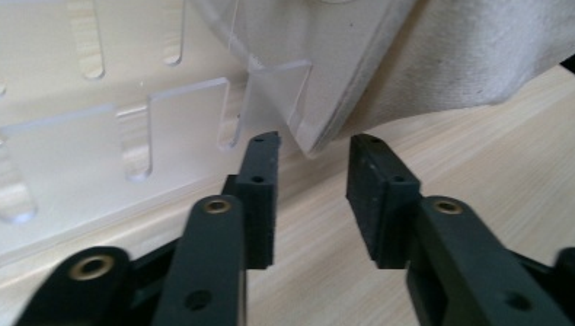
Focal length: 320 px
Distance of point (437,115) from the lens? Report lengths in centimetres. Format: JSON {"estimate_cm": 24.5}
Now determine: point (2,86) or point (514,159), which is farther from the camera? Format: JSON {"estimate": "point (514,159)"}
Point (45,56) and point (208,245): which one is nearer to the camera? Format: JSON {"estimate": "point (208,245)"}
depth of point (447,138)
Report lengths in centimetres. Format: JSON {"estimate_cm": 23.1}
